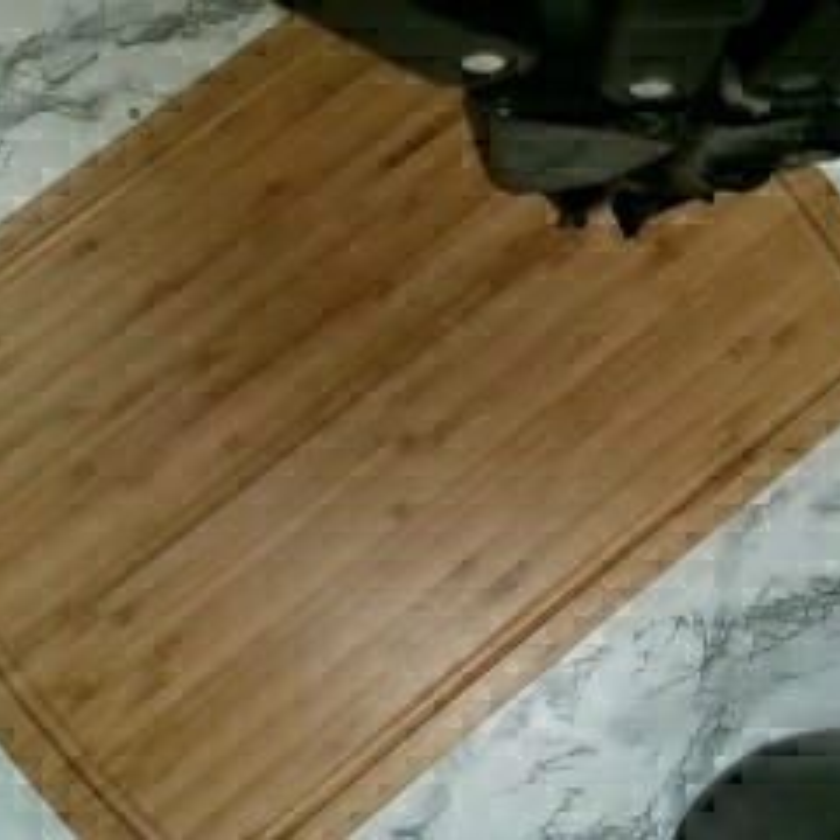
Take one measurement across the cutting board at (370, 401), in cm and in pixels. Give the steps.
Physical size ≈ 29.5 cm
Edges: (158, 111), (558, 659)
Apparent size = √((558 − 158)² + (659 − 111)²) = 678 px
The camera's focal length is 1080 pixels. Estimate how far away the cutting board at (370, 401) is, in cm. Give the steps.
Depth = focal length × physical size ÷ apparent size = 1080 × 29.5 ÷ 678 = 47.0 cm
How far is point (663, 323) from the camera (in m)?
0.467
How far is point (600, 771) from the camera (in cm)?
45.1
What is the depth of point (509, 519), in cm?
45.3
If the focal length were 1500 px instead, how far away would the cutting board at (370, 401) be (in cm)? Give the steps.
Depth = focal length × physical size ÷ apparent size = 1500 × 29.5 ÷ 678 = 65.3 cm
